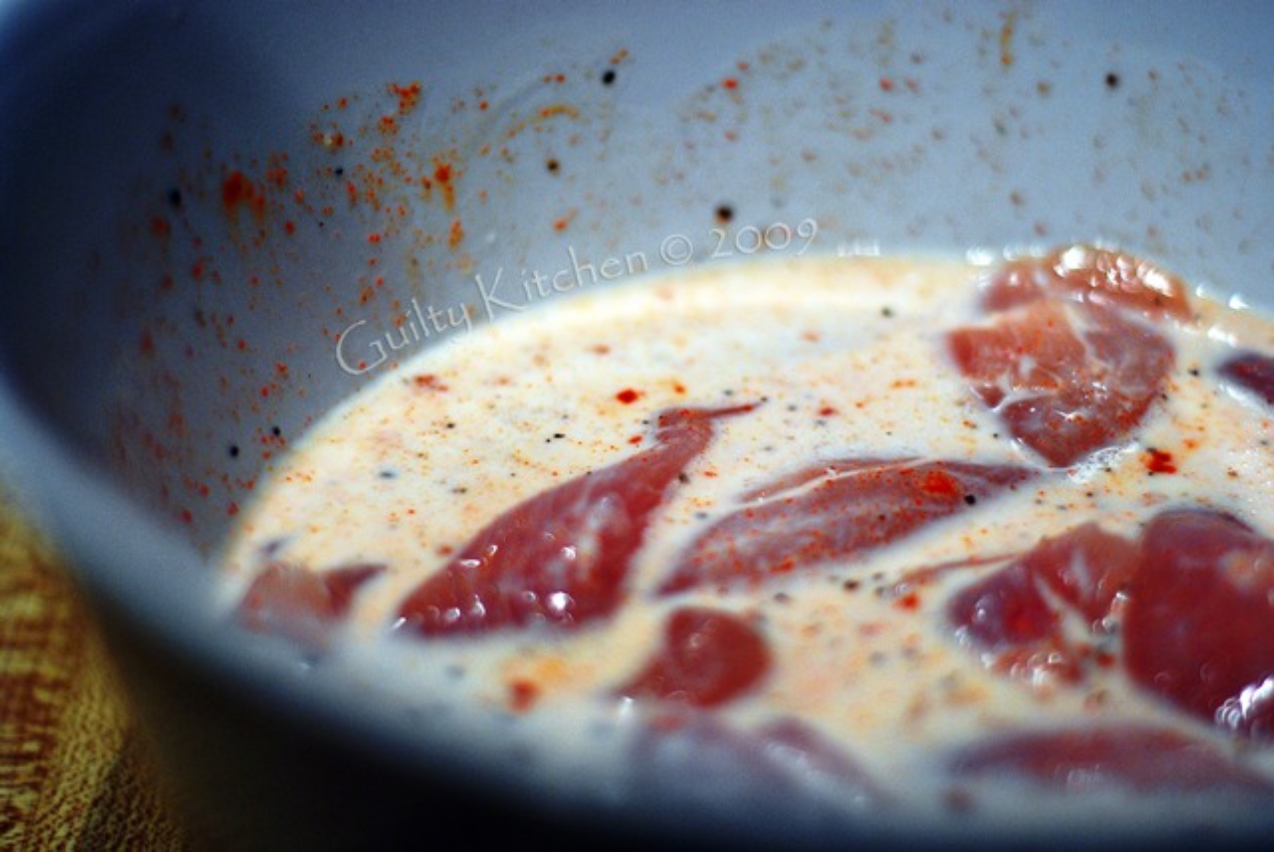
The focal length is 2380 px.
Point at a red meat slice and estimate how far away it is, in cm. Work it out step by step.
Pixel: (835, 518)
Edges: (659, 586), (1030, 470)
Size in pixels = √((1030 − 659)² + (586 − 470)²) = 389 px
Actual size ≈ 6.5 cm
Distance from the camera = focal length × actual size / size in pixels = 2380 × 6.5 / 389 = 39.8 cm
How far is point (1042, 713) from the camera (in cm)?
35.1
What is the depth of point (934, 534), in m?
0.40
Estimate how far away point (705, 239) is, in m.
0.48
